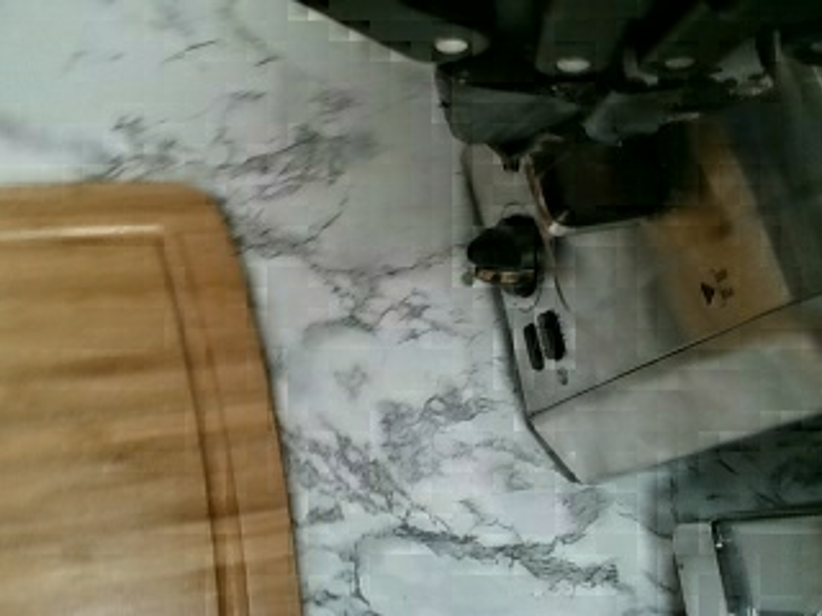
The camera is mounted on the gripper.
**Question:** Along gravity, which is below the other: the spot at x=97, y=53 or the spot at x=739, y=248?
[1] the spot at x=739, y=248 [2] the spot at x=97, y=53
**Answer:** [2] the spot at x=97, y=53

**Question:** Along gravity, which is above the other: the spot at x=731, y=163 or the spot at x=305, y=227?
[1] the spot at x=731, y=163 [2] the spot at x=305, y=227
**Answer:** [1] the spot at x=731, y=163

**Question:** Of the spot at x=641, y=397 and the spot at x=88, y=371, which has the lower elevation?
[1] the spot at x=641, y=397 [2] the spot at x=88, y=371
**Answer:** [2] the spot at x=88, y=371

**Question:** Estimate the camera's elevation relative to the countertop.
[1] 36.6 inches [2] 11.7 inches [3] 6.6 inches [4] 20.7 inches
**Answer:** [2] 11.7 inches

